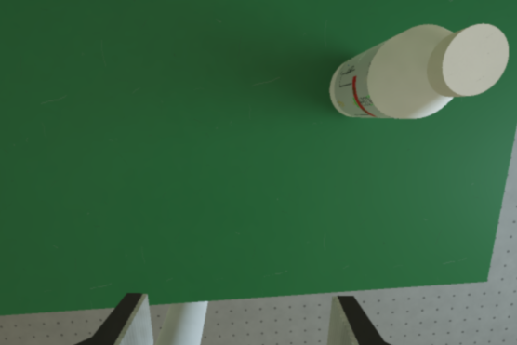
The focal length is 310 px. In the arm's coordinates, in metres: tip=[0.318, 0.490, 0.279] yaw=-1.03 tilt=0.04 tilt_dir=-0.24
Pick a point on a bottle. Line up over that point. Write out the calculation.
Bottle: at (419, 72)
Spot straight below the gripper: (241, 191)
Offset right in the image ≈ 0.095 m
Offset up in the image ≈ 0.097 m
Image right, in the arm's axes = (cos(yaw), sin(yaw)) = (cos(-1.03), sin(-1.03)) = (0.515, -0.857)
Image up, in the arm's axes = (-sin(yaw), cos(yaw)) = (0.857, 0.515)
Move = offset right · image right + offset up · image up = 0.095 · (0.515, -0.857) + 0.097 · (0.857, 0.515) = (0.132, -0.031) m
New position = tip + move = (0.318, 0.490) + (0.132, -0.031) = (0.450, 0.459) m
Length of the move = √(0.132² + (-0.031)²) = 0.136 m
Lined up before moving (within 0.02 m)? 0.136 ≥ 0.02, so no
